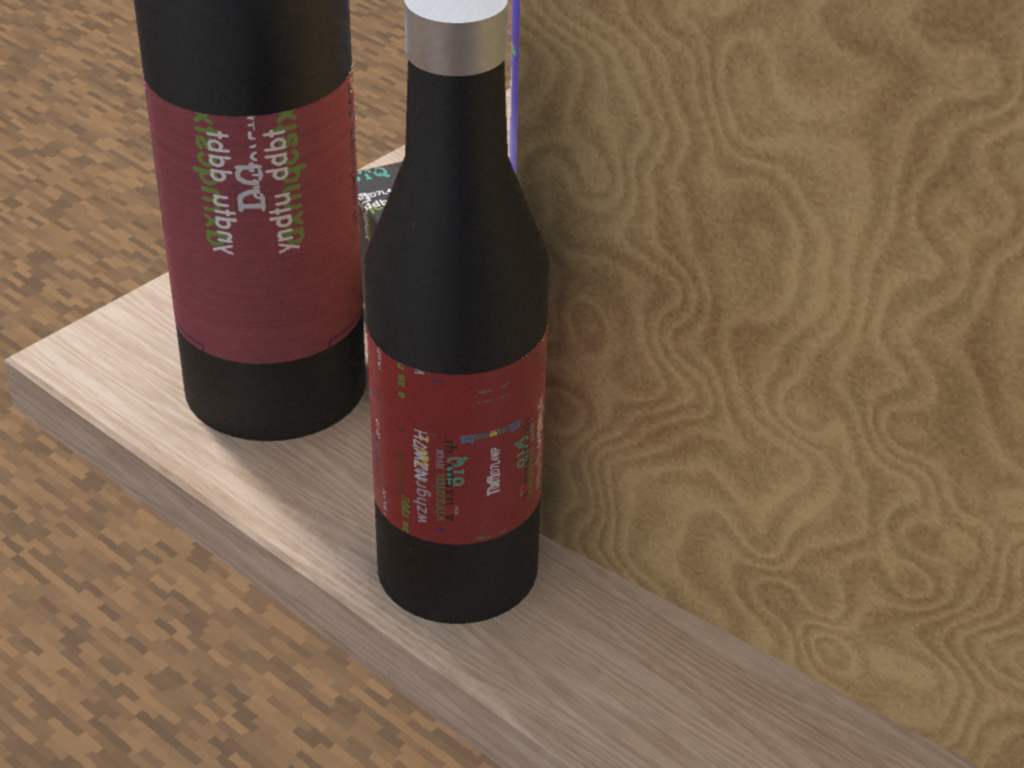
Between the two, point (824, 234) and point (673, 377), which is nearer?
point (824, 234)

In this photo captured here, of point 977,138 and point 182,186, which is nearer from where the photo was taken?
point 977,138

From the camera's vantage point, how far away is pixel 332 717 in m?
1.53

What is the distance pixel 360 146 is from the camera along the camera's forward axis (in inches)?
89.41

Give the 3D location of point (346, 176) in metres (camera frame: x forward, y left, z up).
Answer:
(0.657, 0.062, 0.078)

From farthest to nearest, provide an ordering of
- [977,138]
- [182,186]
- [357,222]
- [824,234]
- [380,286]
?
[357,222] → [182,186] → [380,286] → [824,234] → [977,138]

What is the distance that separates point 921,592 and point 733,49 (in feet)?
0.61

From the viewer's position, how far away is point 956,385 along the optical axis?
1.677 ft

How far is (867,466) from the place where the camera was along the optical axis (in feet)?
1.80

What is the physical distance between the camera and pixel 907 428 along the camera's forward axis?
531 mm

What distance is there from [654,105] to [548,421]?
146 millimetres

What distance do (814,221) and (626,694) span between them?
188 mm

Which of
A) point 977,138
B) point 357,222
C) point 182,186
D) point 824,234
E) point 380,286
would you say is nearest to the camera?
point 977,138

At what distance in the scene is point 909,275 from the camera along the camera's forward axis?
50.1 centimetres

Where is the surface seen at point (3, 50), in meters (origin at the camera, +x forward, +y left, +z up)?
(2.452, 0.710, 0.466)

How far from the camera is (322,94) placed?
2.045 feet

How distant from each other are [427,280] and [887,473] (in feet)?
0.51

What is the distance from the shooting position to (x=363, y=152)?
2260mm

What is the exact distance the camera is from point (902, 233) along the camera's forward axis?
0.49m

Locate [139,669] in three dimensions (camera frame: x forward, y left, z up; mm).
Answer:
(1574, 334, -256)

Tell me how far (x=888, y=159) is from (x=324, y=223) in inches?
9.57

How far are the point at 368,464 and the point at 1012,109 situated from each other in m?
0.32

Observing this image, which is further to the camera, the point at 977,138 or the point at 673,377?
the point at 673,377
